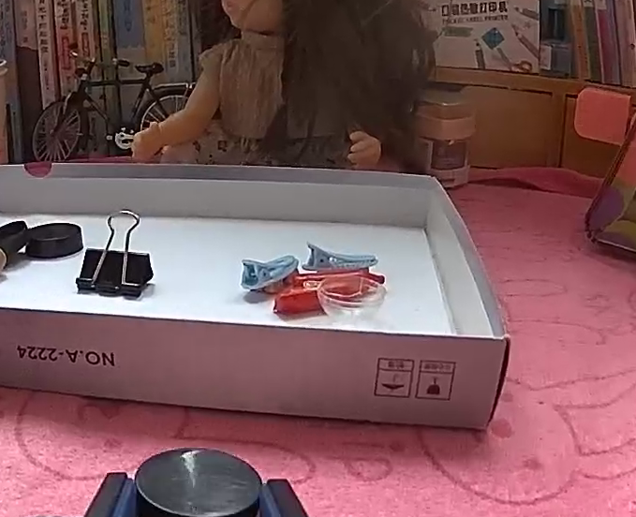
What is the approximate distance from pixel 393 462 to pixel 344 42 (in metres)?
0.32

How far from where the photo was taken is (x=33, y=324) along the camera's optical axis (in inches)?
9.11

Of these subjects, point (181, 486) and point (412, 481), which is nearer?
point (181, 486)

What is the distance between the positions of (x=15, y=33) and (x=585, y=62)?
526 millimetres

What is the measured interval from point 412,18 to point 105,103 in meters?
0.29

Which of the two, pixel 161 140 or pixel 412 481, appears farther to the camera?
pixel 161 140

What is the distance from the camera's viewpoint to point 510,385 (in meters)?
0.27

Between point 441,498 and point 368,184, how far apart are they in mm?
267

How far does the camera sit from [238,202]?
1.467ft

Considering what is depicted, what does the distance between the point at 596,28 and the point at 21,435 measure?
0.57 metres

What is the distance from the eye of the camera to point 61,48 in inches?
23.92

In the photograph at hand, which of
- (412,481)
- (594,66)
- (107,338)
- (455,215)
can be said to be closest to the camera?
(412,481)

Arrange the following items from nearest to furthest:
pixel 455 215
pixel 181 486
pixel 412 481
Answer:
pixel 181 486 → pixel 412 481 → pixel 455 215

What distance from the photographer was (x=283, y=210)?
447 mm

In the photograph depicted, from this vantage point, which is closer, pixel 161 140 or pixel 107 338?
pixel 107 338

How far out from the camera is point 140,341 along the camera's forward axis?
0.23 metres

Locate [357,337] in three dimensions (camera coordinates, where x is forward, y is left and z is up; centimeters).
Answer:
(22.7, -1.3, -2.5)

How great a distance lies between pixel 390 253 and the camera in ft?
1.30

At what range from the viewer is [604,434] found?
0.24 metres

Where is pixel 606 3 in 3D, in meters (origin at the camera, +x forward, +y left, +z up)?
(0.568, -0.268, 0.232)

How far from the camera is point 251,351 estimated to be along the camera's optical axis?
23.1cm

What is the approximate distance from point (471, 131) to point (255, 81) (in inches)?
6.92

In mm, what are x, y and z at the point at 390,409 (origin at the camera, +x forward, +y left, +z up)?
(237, -26, -51)
